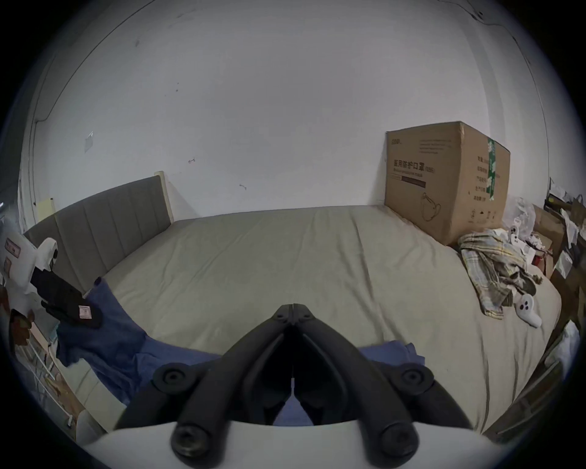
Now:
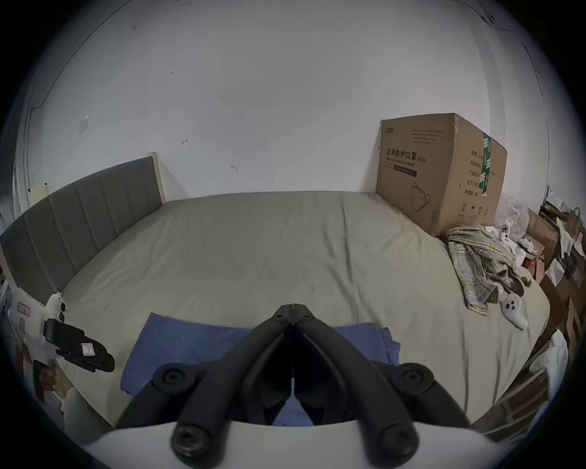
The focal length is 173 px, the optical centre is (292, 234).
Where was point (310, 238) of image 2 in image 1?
[327, 257]
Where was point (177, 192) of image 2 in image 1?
[185, 211]
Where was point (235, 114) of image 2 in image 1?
[241, 132]
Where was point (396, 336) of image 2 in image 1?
[420, 350]
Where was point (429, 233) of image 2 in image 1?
[442, 242]
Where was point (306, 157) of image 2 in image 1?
[314, 173]
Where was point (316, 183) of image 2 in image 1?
[325, 198]
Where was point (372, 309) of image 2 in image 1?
[395, 326]
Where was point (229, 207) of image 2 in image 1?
[241, 227]
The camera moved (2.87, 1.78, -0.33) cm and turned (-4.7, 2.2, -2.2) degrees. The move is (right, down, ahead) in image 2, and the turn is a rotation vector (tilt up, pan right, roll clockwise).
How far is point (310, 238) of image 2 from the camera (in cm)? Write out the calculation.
Same point in image 1: (327, 257)
Lens distortion: small
Corrected for the turn = (327, 257) rotated by (4.7, -2.2, 2.2) degrees = (319, 244)
Disparity in x = 319 - 310 = 9 px, too small to triangulate
Estimated depth ≈ 53.8 cm
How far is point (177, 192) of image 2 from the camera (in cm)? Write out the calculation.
Same point in image 1: (185, 211)
Lens distortion: too large to triangulate
Estimated depth ≈ 102.7 cm
